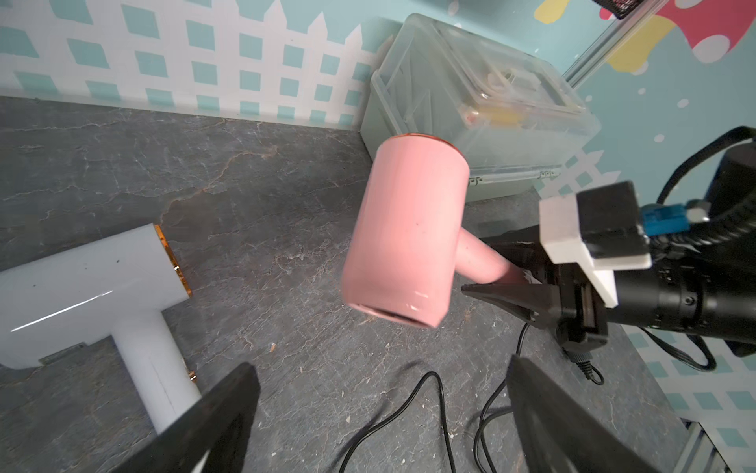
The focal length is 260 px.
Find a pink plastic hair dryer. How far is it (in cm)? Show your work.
Position in the image: (410, 245)
Endpoints: (372, 166), (446, 312)
Size in the image = sqrt((446 - 372)**2 + (312 - 166)**2) = 164 px
Actual size ~ 10.4 cm
Distance from the camera = focal length * actual size / size in the image = 260 * 10.4 / 164 = 16.5 cm
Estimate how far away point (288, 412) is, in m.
0.271
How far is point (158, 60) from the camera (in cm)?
35.5
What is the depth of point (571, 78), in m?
0.660
